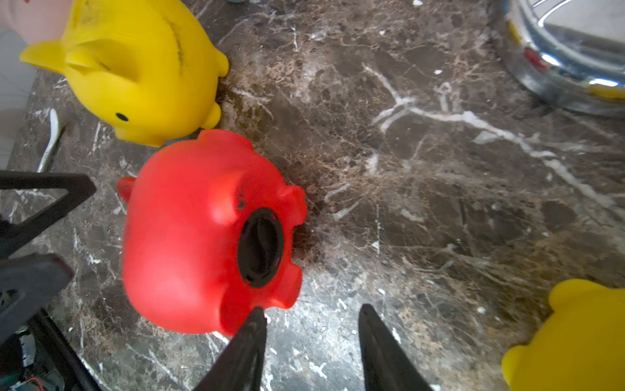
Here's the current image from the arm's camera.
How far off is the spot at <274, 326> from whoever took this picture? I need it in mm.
189
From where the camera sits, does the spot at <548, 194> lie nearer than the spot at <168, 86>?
yes
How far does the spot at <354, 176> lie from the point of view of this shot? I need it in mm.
176
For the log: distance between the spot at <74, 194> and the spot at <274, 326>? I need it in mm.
186
